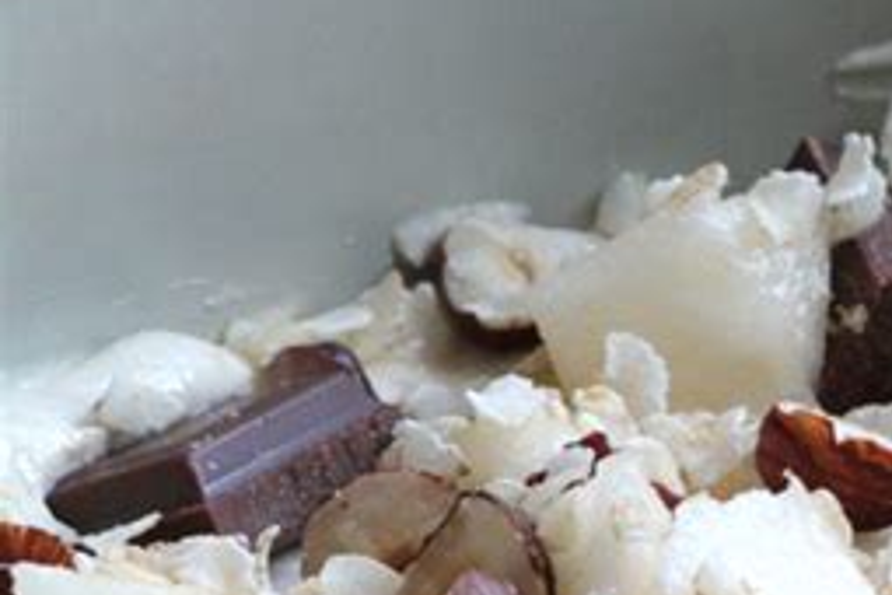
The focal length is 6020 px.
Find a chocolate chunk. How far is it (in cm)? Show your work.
Position in the image: (243, 456)
Edge pixels: (64, 523), (390, 407)
Span in the image = sqrt((390 - 64)**2 + (523 - 407)**2) = 346 px
True span ~ 3.0 cm
Distance from the camera = focal length * true span / span in the image = 6020 * 3.0 / 346 = 52.2 cm
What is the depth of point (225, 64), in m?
0.54
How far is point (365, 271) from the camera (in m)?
0.56
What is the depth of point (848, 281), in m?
0.54
